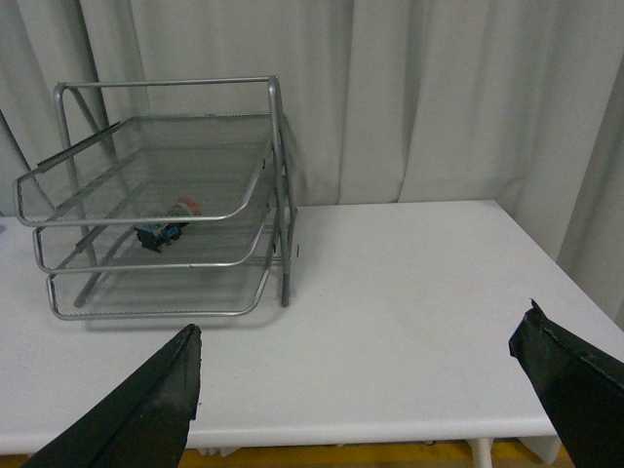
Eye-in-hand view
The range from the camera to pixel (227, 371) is 42.4 cm.
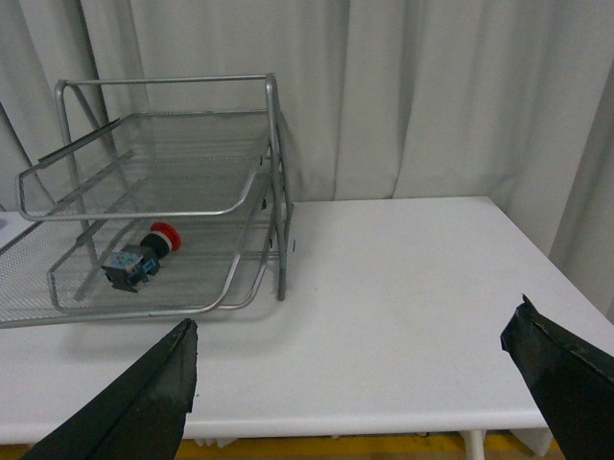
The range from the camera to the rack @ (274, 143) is 46.6 cm.
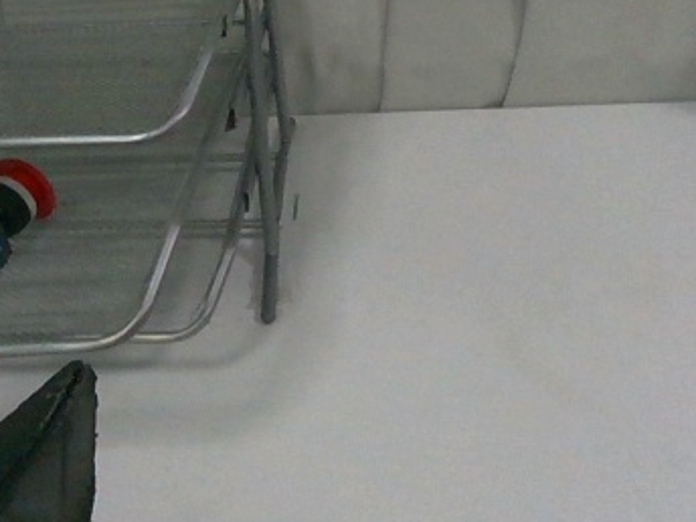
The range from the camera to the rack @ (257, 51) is 47.9 cm.
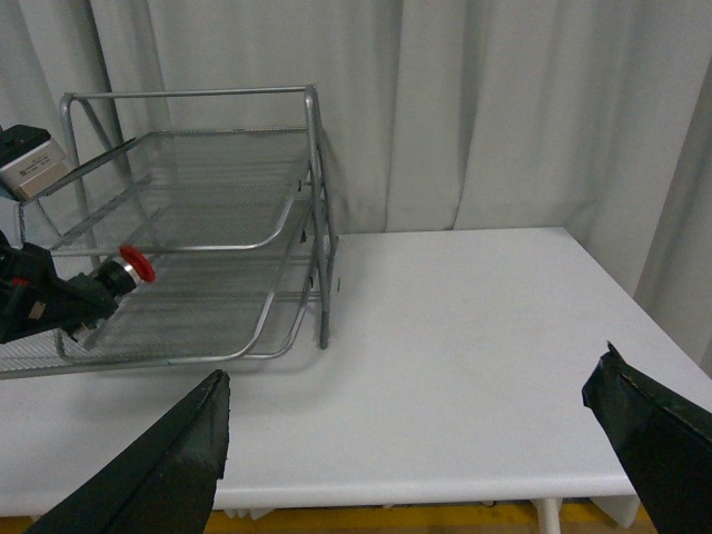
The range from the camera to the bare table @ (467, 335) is 52.5 cm.
